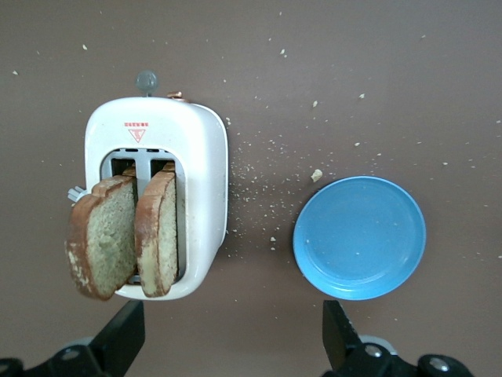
<question>To reach the blue plate @ (359,235), which way would the slice @ (100,241) need to slide across the image, right or left?</question>
<answer>right</answer>
<question>Is the blue plate @ (359,235) more than 50 cm in width? Answer yes or no.</question>
<answer>no</answer>
<question>The slice @ (100,241) is fixed. To meet it, should the blue plate @ (359,235) go farther from the camera or closer to the camera? Reply with one of those two words.</question>
<answer>closer</answer>
